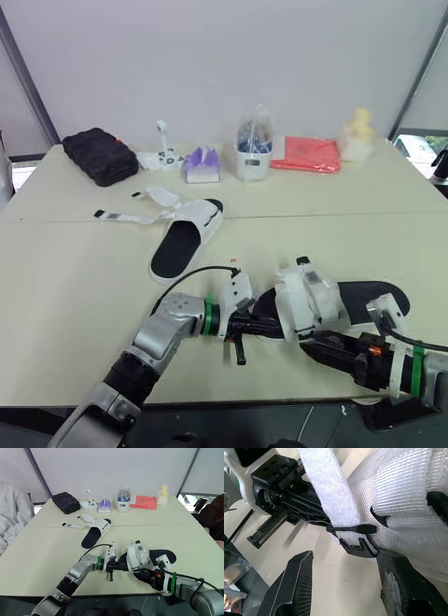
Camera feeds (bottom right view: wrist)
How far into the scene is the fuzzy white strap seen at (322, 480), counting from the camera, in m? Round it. 0.09 meters.
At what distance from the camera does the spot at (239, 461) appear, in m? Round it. 0.15 meters or so.
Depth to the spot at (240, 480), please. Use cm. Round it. I'd say 16 centimeters.
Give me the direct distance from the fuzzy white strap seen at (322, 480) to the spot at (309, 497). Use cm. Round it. They're about 6 centimeters apart.
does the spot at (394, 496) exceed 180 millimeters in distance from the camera Nope
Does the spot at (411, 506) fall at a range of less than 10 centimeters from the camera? Yep
